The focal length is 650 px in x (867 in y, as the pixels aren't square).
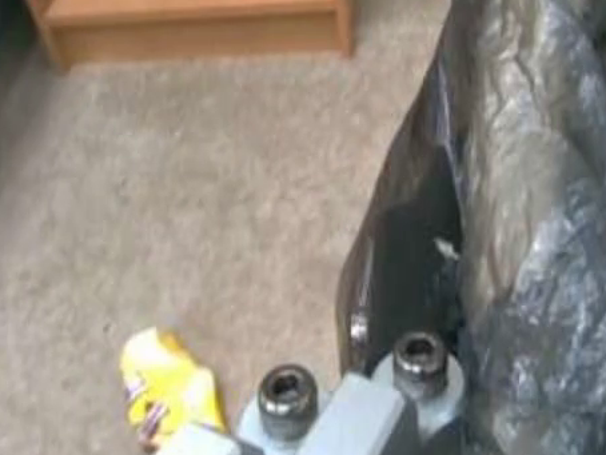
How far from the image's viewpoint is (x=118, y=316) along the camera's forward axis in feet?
2.253

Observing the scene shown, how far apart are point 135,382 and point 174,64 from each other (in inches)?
15.15

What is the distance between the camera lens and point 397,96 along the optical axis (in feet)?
2.582

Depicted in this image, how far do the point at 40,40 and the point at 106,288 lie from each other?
382 mm

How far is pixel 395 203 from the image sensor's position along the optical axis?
0.159m

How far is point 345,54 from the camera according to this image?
0.835 meters

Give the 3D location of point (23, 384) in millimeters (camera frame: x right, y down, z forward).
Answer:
(-264, 113, 666)

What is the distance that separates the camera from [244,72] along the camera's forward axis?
0.853 m

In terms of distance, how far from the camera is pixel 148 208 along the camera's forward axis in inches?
29.80

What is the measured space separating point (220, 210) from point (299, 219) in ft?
0.296

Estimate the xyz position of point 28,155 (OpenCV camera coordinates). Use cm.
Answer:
(-32.7, -6.6, 83.4)

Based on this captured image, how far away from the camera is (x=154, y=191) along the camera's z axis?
0.768m

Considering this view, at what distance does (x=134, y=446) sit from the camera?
2.000 feet

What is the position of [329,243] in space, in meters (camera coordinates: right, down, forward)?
(0.030, 0.013, 0.689)

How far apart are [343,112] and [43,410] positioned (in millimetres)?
396

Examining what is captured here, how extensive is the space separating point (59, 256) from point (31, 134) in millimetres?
174

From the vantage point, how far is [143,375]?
60.2 cm

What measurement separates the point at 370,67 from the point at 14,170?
44.0cm
